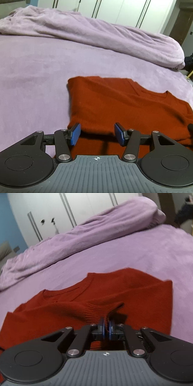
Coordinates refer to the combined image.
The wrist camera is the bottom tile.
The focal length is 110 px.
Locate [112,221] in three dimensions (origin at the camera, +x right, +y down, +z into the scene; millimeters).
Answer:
(82, -388, 536)

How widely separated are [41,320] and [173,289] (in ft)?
0.866

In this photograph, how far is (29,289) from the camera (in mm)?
453

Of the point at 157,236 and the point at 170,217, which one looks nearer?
the point at 157,236

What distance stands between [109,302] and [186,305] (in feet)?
0.433

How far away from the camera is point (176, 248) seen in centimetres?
26.3

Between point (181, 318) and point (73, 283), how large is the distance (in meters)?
0.285

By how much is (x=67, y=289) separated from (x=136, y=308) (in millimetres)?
198

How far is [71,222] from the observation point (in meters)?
1.705

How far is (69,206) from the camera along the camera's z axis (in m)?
1.508

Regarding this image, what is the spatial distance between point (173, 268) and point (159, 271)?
0.122 ft

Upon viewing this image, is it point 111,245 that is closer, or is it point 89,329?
point 89,329

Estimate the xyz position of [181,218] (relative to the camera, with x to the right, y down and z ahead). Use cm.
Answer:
(141.8, -127.3, 118.5)

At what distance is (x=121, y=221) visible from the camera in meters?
0.499

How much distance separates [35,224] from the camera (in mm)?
1705

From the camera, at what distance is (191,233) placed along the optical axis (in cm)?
114.4

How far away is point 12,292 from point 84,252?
538 millimetres

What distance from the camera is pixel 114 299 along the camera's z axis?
0.183 metres

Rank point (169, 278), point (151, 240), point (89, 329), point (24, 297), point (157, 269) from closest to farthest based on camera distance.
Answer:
point (89, 329) < point (169, 278) < point (157, 269) < point (151, 240) < point (24, 297)

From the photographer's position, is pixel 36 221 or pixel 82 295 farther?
pixel 36 221

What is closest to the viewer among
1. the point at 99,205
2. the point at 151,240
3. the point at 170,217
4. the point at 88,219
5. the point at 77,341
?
the point at 77,341

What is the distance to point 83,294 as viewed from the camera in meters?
0.246

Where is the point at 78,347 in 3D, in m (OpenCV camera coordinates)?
(-0.012, 0.035, 0.061)
